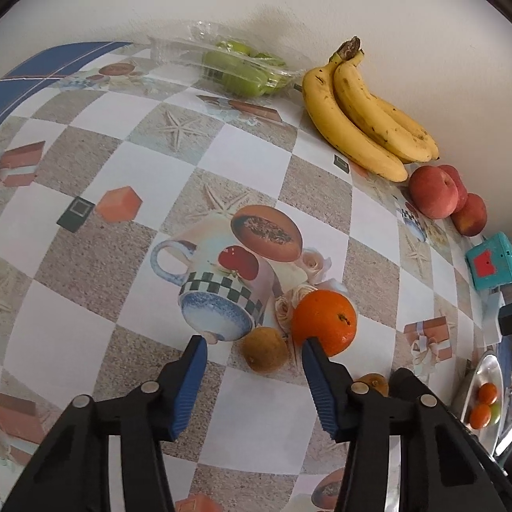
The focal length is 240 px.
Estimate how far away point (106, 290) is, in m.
0.119
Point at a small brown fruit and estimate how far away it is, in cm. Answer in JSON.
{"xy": [265, 349], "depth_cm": 11.8}
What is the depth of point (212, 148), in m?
0.172
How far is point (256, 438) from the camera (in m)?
0.119
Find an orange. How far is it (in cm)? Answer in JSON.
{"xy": [325, 321], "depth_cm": 12.3}
